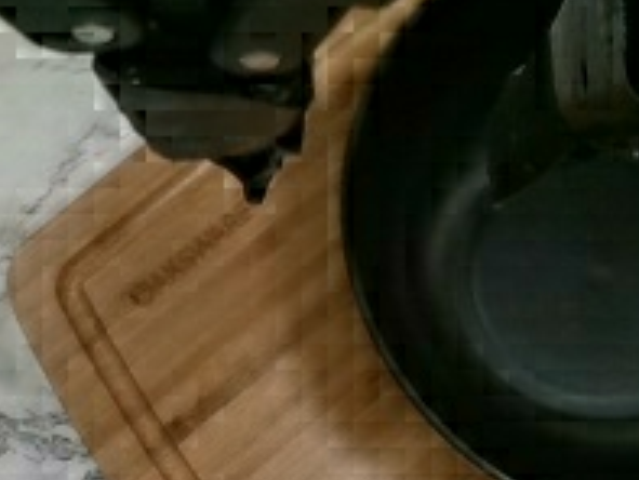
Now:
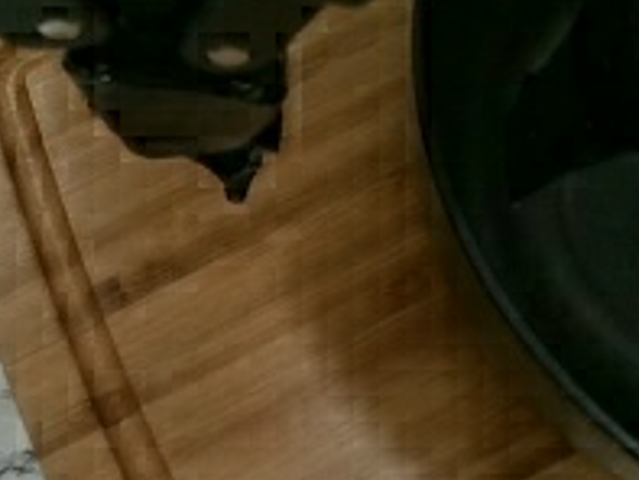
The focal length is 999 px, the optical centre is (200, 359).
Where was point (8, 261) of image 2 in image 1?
[101, 418]
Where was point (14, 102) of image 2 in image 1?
[79, 303]
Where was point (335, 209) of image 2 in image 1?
[319, 335]
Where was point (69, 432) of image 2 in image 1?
out of view
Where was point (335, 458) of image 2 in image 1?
out of view
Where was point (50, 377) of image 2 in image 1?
out of view
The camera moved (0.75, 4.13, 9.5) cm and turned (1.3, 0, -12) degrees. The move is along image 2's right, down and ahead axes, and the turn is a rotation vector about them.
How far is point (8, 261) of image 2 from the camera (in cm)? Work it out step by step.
Same point in image 1: (101, 418)
Lens distortion: small
Corrected for the turn = (101, 418) rotated by (-1.3, 0, 12) degrees = (88, 419)
Shift in y = 419 - 261 = 158 px
Pixels from centre = 419 - 359 = 60 px
Depth = (focal length · move down - pixels from centre · move ahead) / shift = (999 · 4.13 - 60 · 9.5) / 158 = (4125.87 - 570) / 158 = 3555.87 / 158 = 22.5 cm
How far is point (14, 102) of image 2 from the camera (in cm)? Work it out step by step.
Same point in image 1: (79, 303)
Lens distortion: small
Corrected for the turn = (79, 303) rotated by (-1.3, 0, 12) degrees = (91, 302)
Shift in y = 302 - 102 = 200 px
Pixels from centre = 302 - 359 = -57 px
Depth = (focal length · move down - pixels from centre · move ahead) / shift = (999 · 4.13 - (-57) · 9.5) / 200 = (4125.87 - (-541.5)) / 200 = 4667.37 / 200 = 23.3 cm
